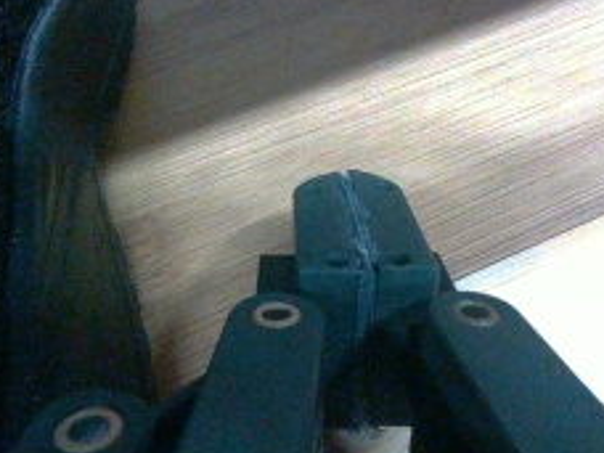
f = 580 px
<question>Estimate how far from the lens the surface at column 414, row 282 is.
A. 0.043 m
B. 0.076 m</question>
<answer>B.</answer>
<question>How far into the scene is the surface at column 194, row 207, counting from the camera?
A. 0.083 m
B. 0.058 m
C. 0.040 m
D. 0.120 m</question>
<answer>D.</answer>
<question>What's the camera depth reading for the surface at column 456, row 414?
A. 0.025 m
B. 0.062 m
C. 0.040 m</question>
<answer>B.</answer>
